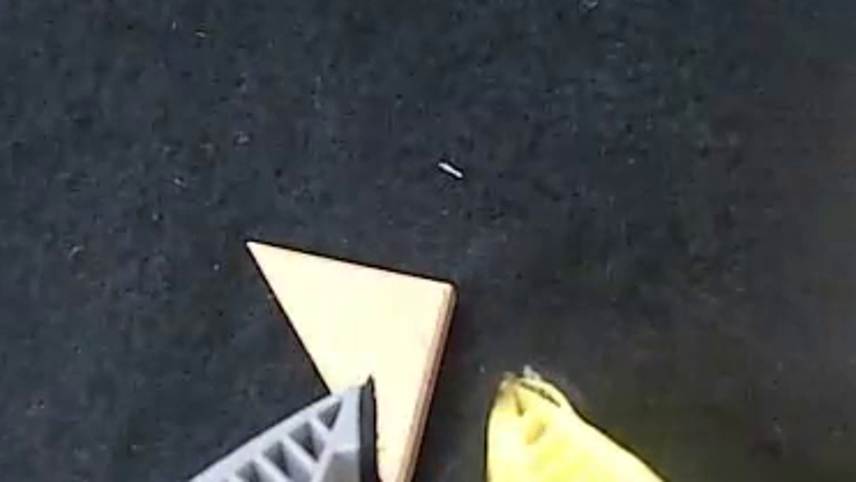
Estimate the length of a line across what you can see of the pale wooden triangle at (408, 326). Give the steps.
Actual size ~ 2.4 cm
Edge pixels: (322, 376), (456, 300)
Size in the image = sqrt((456 - 322)**2 + (376 - 300)**2) = 154 px
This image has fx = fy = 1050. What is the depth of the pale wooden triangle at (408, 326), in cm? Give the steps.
Distance from the camera = focal length * actual size / size in the image = 1050 * 2.4 / 154 = 16.4 cm
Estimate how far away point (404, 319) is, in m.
0.161
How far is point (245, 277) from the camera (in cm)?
17.6
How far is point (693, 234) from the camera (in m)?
0.167
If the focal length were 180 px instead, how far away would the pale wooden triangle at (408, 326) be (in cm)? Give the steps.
Distance from the camera = focal length * actual size / size in the image = 180 * 2.4 / 154 = 2.8 cm
